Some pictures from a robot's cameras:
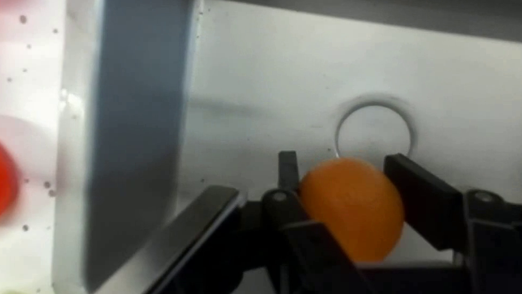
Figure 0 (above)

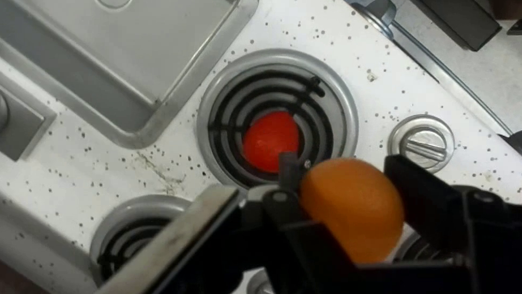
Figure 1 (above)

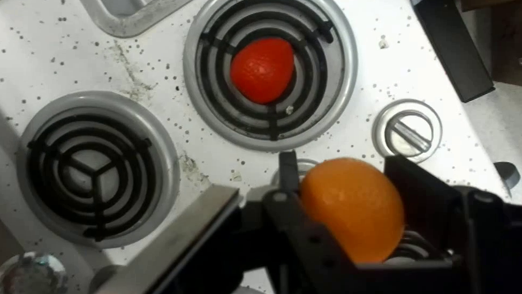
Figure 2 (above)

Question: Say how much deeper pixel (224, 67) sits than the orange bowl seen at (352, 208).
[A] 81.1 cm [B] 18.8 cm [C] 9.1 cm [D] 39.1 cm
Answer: B

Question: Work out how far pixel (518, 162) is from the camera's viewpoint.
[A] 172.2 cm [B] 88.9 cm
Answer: B

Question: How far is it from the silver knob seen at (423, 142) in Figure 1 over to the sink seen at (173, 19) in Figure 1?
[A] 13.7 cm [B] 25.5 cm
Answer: B

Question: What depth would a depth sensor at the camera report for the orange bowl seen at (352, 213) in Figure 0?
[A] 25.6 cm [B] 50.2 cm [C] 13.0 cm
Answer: C

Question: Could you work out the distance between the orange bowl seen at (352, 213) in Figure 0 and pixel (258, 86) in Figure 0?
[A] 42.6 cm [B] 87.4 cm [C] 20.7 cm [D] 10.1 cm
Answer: D

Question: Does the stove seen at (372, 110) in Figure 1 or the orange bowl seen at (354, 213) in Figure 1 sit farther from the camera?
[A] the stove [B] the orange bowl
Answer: A

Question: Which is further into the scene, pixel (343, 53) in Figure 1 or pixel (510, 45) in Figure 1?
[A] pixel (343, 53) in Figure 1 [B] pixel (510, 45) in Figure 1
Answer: B

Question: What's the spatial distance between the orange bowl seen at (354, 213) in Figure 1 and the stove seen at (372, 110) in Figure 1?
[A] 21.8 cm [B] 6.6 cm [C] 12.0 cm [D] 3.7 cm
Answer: A

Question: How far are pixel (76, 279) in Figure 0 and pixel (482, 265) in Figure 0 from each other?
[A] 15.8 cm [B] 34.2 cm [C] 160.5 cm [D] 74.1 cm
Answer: A

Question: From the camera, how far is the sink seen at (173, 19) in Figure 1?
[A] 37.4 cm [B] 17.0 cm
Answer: A

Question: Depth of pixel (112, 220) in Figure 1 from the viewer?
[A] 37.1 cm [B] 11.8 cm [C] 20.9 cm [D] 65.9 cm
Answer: A

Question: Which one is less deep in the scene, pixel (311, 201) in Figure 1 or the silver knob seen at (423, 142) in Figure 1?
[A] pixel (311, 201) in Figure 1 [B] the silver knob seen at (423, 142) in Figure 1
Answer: A

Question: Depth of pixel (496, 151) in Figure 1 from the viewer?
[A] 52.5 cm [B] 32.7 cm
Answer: B

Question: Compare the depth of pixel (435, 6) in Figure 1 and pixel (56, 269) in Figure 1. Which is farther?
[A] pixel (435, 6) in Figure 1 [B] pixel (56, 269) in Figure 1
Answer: A

